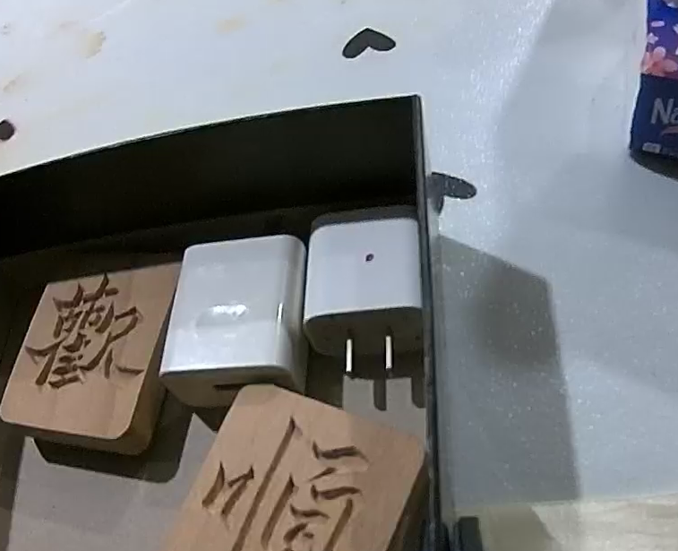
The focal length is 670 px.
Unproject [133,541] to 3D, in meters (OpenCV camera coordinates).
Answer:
(-0.073, 0.088, 0.209)

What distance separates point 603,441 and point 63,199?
213 millimetres

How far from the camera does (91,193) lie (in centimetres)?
23.9

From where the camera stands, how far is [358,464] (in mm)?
187

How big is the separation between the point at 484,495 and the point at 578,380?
50 millimetres

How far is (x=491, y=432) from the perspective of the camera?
0.205 meters

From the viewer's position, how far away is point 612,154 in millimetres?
261

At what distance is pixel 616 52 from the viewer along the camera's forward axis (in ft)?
0.981

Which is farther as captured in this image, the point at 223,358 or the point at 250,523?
the point at 223,358

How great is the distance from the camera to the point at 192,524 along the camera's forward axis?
7.31 inches

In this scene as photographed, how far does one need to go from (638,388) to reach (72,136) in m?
0.316

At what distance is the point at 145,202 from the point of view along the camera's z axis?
0.244m

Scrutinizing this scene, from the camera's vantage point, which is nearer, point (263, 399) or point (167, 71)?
point (263, 399)

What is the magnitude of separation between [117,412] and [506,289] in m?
0.143

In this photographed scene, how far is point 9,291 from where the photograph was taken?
274 millimetres

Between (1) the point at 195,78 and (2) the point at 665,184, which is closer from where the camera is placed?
(2) the point at 665,184

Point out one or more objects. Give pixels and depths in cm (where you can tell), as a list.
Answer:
- black box (428, 322)
- pale strip (666, 539): 16.8 cm

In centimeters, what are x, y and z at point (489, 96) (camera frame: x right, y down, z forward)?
(6.7, -8.4, 29.5)
